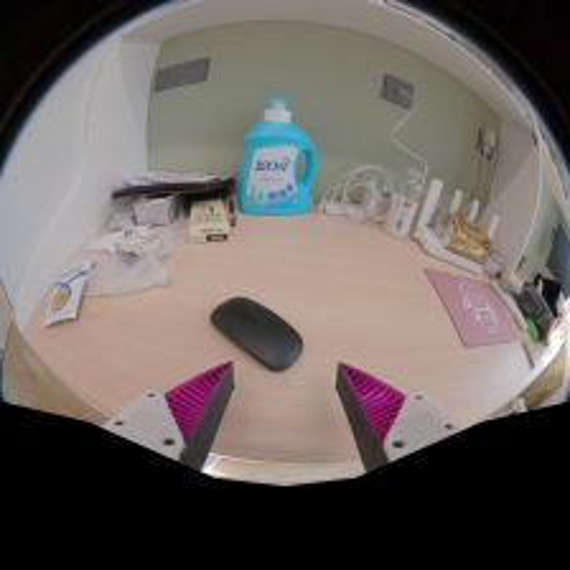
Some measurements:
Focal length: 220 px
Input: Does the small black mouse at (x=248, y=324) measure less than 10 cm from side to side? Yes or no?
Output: Yes
